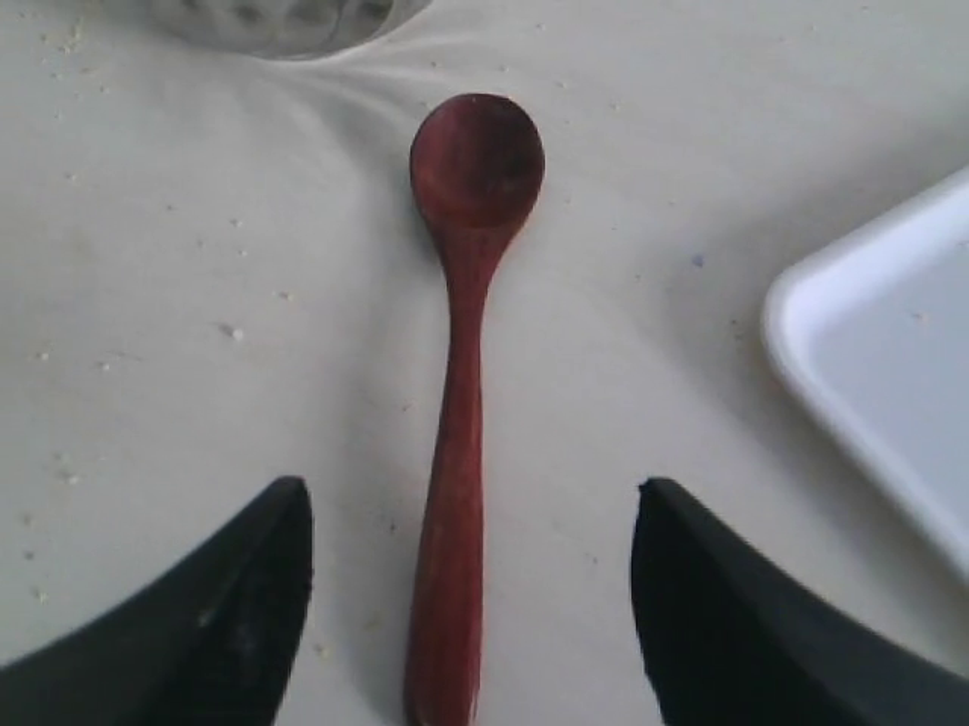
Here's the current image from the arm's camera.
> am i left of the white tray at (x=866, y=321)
yes
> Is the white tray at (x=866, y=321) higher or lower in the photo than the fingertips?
In the photo, the white tray at (x=866, y=321) appears higher than the fingertips.
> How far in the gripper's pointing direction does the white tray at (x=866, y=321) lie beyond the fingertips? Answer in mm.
115 millimetres ahead.
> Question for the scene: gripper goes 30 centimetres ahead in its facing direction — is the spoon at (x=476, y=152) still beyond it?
no
